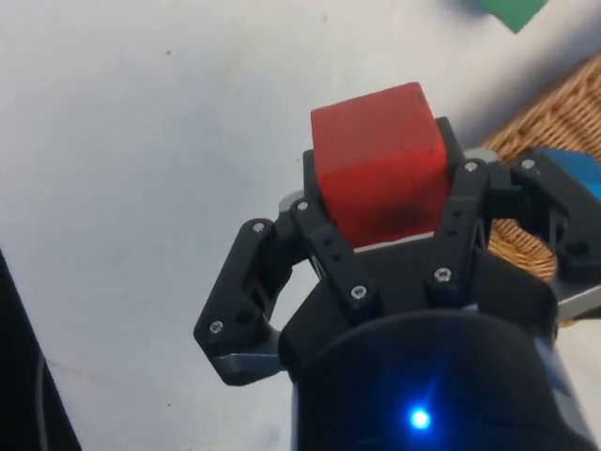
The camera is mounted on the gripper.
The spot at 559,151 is 0.7 in above the table.
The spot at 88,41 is 0.0 in above the table.
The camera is 16.2 in above the table.
